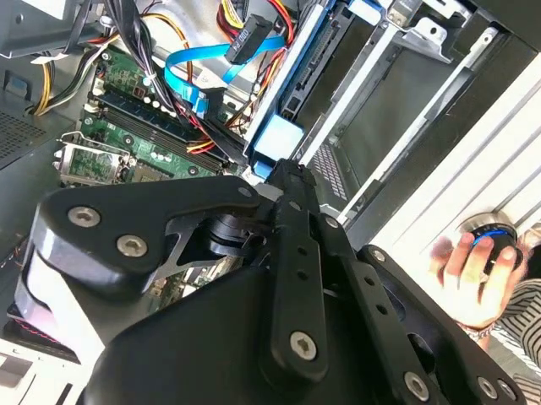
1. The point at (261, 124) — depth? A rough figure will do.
Approx. 214 millimetres
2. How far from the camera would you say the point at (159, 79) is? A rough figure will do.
Approx. 265 millimetres
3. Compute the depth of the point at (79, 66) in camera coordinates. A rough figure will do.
Approx. 319 millimetres
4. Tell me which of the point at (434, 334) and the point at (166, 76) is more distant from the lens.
The point at (166, 76)
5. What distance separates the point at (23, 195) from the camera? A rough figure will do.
Approx. 318 millimetres
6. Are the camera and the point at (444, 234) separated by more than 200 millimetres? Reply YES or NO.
YES
